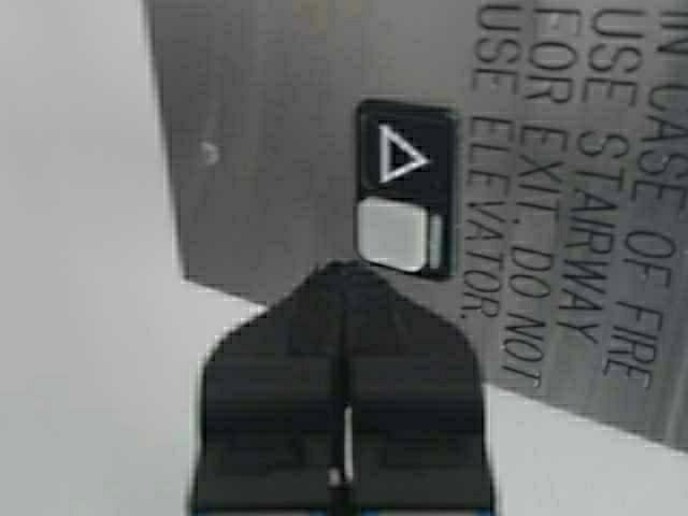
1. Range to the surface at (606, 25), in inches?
6.7 inches
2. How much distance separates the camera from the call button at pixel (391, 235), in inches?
9.1 inches
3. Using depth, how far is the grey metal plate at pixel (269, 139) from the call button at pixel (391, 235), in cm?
5.6 centimeters
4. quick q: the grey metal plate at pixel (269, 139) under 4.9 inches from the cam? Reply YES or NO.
NO
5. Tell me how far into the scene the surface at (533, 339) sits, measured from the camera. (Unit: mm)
219 millimeters
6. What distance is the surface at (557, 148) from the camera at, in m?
0.191 meters
